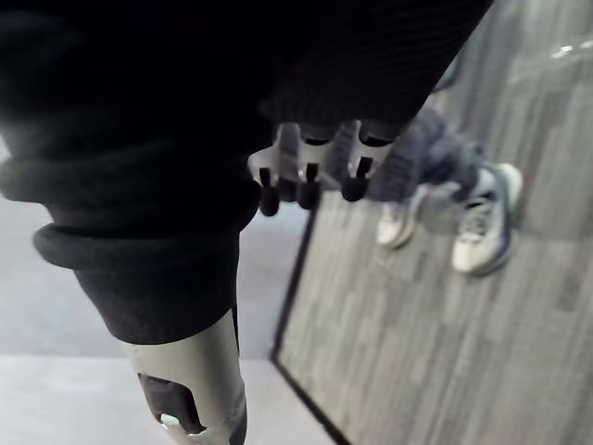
In this image, which is closer: the grey plank-patterned floor near x=417, y=352 or the spot at x=204, y=333? Answer in a sentence.
The spot at x=204, y=333 sits closer.
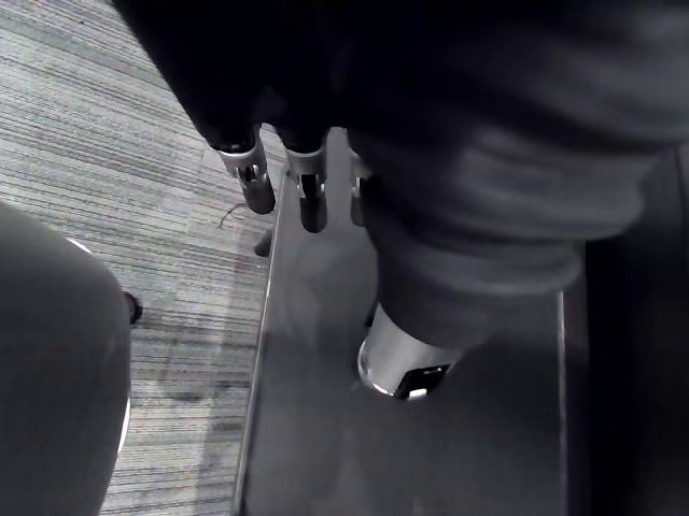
In this image, which is closer: the striped floor near x=129, y=160 or the spot at x=371, y=239? Answer in a sentence.
The spot at x=371, y=239 sits closer.
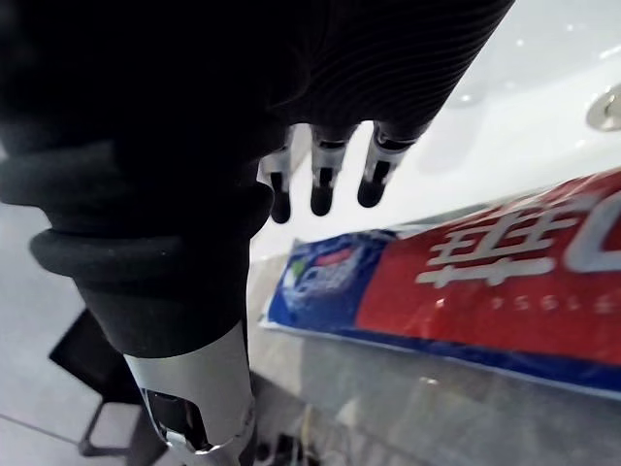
In this image, which is closer: the tube near x=465, y=282 or the spot at x=32, y=200? Answer in a sentence.
The spot at x=32, y=200 sits closer.
